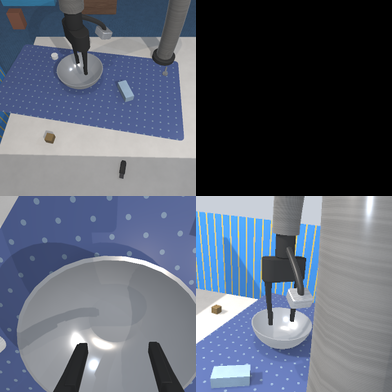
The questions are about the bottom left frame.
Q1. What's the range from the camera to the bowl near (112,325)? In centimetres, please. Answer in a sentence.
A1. The estimated depth of the bowl near (112,325) from the camera is 18.3 centimetres.

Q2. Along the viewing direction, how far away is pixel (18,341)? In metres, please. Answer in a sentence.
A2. The z-distance from the camera to pixel (18,341) is 0.137 metres.

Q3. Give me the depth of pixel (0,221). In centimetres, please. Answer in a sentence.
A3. The depth of pixel (0,221) is 16.6 centimetres.

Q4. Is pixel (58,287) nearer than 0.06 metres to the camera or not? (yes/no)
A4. No

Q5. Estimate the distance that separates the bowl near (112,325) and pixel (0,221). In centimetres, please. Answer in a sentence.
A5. Measured point to point, the bowl near (112,325) and pixel (0,221) are 16.5 centimetres apart.

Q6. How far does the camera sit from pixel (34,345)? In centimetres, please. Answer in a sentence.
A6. The depth of pixel (34,345) is 15.2 centimetres.

